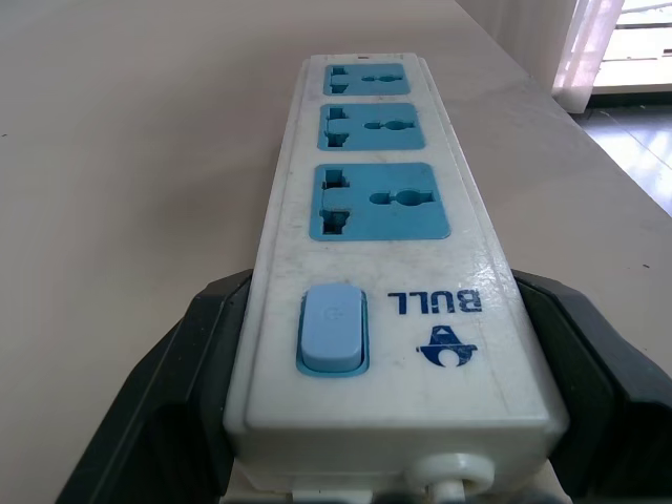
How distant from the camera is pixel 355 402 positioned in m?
0.066

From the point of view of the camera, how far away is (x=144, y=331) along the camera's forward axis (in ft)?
0.383

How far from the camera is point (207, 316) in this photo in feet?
0.244

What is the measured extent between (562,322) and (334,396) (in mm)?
41

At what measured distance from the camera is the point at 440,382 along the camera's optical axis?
2.69 inches

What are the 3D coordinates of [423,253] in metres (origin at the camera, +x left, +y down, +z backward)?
(-0.019, 0.000, -0.091)

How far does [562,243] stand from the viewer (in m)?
0.140

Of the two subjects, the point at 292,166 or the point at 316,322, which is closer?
the point at 316,322

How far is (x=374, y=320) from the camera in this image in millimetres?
78

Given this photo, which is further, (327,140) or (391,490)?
(327,140)

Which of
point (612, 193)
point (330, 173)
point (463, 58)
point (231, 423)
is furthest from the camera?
point (463, 58)

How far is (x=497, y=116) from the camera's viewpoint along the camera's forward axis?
0.687 feet

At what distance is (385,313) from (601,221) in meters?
0.113

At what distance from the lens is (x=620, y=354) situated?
0.204 feet

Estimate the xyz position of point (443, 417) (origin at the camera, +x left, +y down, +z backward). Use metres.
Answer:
(-0.017, 0.026, -0.064)

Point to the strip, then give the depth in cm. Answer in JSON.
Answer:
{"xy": [383, 284], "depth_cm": 8.4}

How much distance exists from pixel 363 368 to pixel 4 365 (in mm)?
103

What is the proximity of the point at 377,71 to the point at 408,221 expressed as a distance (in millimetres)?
103
